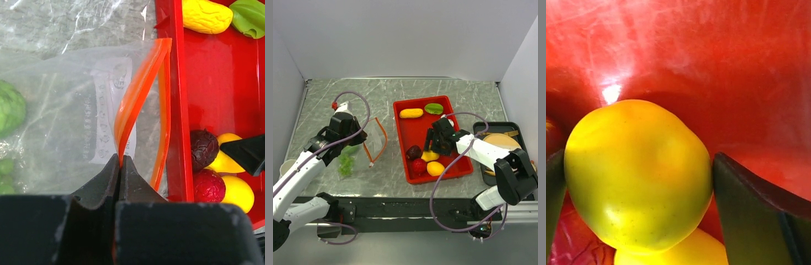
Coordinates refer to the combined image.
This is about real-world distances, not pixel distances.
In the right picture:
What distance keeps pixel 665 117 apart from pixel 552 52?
0.282ft

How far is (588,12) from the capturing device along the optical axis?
15.2 cm

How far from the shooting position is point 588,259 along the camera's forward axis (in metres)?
0.165

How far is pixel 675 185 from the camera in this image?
122 millimetres

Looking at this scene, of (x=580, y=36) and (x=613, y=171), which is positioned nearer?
(x=613, y=171)

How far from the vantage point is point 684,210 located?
0.410 feet

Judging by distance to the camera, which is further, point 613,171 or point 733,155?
point 733,155

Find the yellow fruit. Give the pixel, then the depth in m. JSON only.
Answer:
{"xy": [637, 172], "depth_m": 0.118}

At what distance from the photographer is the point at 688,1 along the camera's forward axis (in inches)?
5.56

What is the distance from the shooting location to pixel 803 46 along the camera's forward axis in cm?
14.1

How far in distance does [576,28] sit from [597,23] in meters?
0.013

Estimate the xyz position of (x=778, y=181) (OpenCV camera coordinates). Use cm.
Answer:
(5.8, 2.8, 17.6)

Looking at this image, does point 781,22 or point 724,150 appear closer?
point 781,22

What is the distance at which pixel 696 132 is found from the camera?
0.565 ft

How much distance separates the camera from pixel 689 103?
16.5 cm

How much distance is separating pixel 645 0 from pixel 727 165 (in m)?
0.091

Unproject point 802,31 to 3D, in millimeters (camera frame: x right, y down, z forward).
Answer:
(57, -47, 138)

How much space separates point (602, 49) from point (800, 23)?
0.334ft
